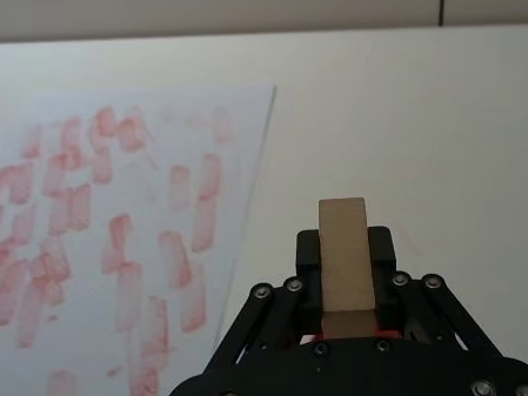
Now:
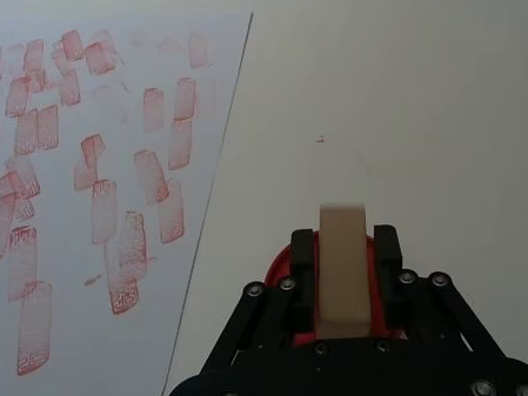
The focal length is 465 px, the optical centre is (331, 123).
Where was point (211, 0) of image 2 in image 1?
[237, 71]
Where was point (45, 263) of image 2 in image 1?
[70, 353]
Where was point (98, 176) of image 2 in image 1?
[124, 259]
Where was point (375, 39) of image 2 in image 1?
[399, 106]
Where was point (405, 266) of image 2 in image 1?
hidden
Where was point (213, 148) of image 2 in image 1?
[236, 227]
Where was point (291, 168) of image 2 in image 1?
hidden
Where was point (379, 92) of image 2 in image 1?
[403, 163]
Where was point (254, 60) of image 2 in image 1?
[278, 132]
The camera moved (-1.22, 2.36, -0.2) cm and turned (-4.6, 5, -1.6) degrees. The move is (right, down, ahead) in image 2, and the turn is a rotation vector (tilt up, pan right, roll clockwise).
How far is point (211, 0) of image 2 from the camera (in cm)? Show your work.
Match in image 1: (237, 71)
Lens distortion: small
With the camera's turn undone = (237, 71) rotated by (4.6, -5, 1.6) degrees = (194, 28)
Shift in y = 28 - 0 = 28 px
Pixels from centre = 28 - 123 = -95 px
Depth = (focal length * move down - pixels from centre * move ahead) / shift = (465 * 2.36 - (-95) * (-0.2)) / 28 = (1097.4 - 19) / 28 = 1078.4 / 28 = 38.5 cm
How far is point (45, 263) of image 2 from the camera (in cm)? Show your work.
Match in image 1: (70, 353)
Lens distortion: small
With the camera's turn undone = (70, 353) rotated by (4.6, -5, 1.6) degrees = (18, 311)
Shift in y = 311 - 263 = 48 px
Pixels from centre = 311 - 123 = 188 px
Depth = (focal length * move down - pixels from centre * move ahead) / shift = (465 * 2.36 - 188 * (-0.2)) / 48 = (1097.4 - (-37.6)) / 48 = 1135 / 48 = 23.6 cm
